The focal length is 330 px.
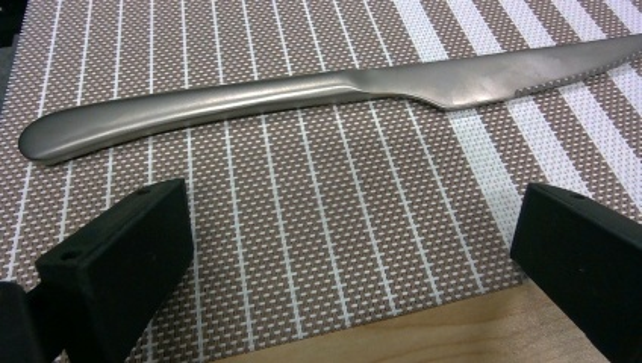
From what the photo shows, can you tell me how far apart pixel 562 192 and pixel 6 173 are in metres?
0.160

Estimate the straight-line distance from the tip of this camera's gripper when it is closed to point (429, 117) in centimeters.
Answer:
4.1

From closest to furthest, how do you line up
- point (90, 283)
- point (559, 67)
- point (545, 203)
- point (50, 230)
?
point (90, 283)
point (545, 203)
point (50, 230)
point (559, 67)

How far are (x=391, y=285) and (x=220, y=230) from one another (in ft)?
0.170

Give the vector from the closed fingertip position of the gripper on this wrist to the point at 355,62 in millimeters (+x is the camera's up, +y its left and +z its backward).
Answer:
(53, -3, -12)

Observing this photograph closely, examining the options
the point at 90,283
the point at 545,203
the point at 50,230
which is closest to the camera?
the point at 90,283

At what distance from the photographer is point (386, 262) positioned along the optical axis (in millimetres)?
94

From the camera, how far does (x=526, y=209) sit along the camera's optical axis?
0.080 m

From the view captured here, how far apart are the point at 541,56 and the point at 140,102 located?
0.144 meters

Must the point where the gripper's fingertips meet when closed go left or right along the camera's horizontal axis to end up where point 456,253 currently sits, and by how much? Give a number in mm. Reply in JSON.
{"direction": "right", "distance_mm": 30}

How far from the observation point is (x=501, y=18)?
0.450 feet

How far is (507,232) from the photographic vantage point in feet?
0.321

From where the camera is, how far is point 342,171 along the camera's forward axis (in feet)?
0.348

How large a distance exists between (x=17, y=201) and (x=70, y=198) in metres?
0.016

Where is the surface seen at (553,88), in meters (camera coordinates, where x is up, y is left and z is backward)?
(0.035, -0.087, -0.121)

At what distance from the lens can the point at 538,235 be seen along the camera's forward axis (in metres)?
0.077

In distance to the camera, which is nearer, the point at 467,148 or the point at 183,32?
the point at 467,148

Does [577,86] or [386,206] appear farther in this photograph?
[577,86]

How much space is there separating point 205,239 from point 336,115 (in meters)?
0.060

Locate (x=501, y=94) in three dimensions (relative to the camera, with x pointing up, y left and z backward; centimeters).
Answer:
(3.1, -6.4, -11.6)

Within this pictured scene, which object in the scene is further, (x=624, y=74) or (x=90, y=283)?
(x=624, y=74)

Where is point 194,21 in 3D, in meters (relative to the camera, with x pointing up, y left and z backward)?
(0.066, 0.052, -0.135)

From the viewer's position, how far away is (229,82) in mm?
121

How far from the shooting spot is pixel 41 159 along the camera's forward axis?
10.2 centimetres

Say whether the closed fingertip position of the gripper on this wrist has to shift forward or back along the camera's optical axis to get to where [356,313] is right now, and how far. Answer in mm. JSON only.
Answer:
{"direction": "back", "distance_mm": 25}

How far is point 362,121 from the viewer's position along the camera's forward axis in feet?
0.375

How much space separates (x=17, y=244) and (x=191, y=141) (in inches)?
2.26
